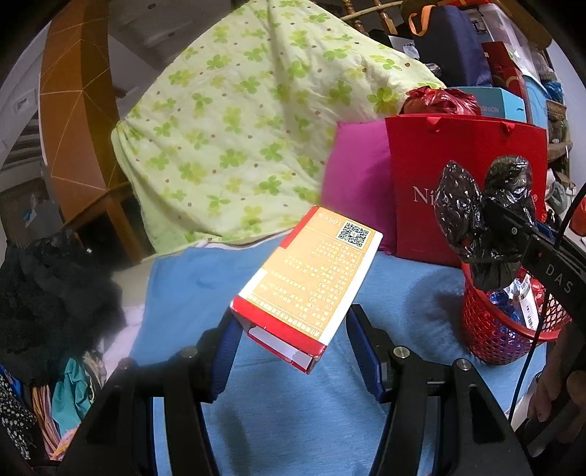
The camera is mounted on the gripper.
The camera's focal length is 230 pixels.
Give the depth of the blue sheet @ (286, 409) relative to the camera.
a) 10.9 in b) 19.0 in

a

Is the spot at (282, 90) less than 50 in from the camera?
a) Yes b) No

a

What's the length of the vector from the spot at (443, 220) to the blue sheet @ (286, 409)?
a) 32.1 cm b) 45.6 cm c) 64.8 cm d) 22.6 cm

a

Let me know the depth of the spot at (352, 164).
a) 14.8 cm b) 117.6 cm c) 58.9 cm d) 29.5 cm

c

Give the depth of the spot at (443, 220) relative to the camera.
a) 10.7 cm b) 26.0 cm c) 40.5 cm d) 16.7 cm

d

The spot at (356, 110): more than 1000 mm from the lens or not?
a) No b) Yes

a

